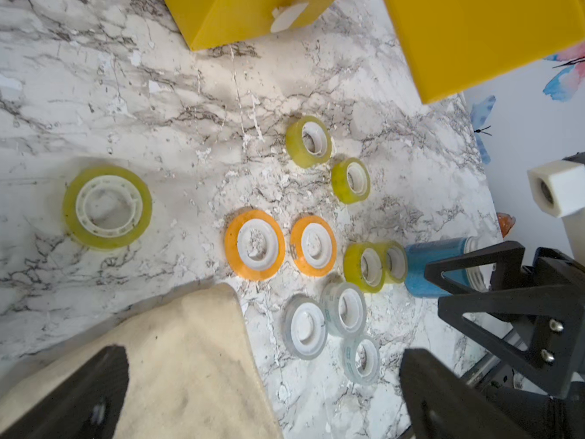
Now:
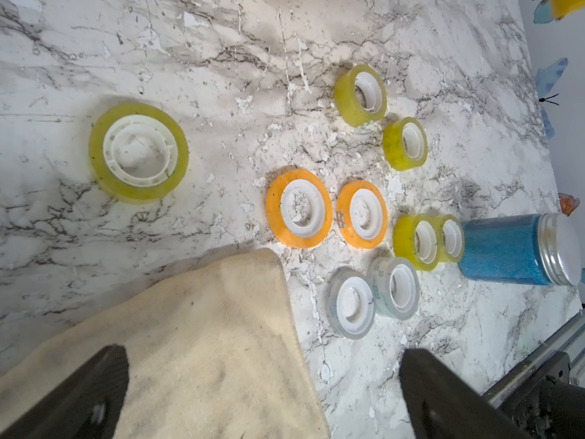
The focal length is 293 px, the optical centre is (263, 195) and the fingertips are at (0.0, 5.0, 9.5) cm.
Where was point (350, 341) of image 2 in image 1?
[305, 362]
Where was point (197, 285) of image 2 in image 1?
[161, 320]
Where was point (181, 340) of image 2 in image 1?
[146, 372]
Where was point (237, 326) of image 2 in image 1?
[198, 355]
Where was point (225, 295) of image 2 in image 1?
[186, 327]
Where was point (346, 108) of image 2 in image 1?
[296, 153]
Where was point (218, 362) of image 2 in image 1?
[181, 389]
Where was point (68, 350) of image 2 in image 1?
[42, 388]
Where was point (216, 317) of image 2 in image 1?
[179, 348]
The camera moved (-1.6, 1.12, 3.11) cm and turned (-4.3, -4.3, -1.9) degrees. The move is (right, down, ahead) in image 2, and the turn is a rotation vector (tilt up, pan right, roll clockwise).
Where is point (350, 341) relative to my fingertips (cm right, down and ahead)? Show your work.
In image 1: (305, 362)
Lens distortion: small
Corrected for the turn = (305, 362) rotated by (4.3, 4.3, 1.9) degrees = (321, 337)
Shift in x = 321 - 350 = -29 px
Pixels from centre = 321 - 263 = 58 px
Depth = (focal length * move right - pixels from centre * move ahead) / shift = (293 * (-1.6) - 58 * 3.11) / (-29) = (-468.8 - 180.38) / (-29) = -649.18 / (-29) = 22.4 cm
Right of the camera: about 6.6 cm
Down from the camera: about 10.4 cm
From the fingertips = (right, down, depth) - fingertips = (6.6, 10.4, 22.4) - (0.0, 5.0, 9.5) = (6.6, 5.4, 12.9) cm
Would closing now pinch that exact spot? no
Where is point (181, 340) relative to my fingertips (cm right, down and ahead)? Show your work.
In image 1: (146, 372)
Lens distortion: small
Corrected for the turn = (146, 372) rotated by (4.3, 4.3, 1.9) degrees = (170, 336)
Shift in x = 170 - 181 = -11 px
Pixels from centre = 170 - 263 = -93 px
Depth = (focal length * move right - pixels from centre * move ahead) / shift = (293 * (-1.6) - (-93) * 3.11) / (-11) = (-468.8 - (-289.23)) / (-11) = -179.57 / (-11) = 16.3 cm
Right of the camera: about -4.6 cm
Down from the camera: about 7.6 cm
From the fingertips = (right, down, depth) - fingertips = (-4.6, 7.6, 16.3) - (0.0, 5.0, 9.5) = (-4.6, 2.6, 6.8) cm
Would closing now pinch that exact spot? no
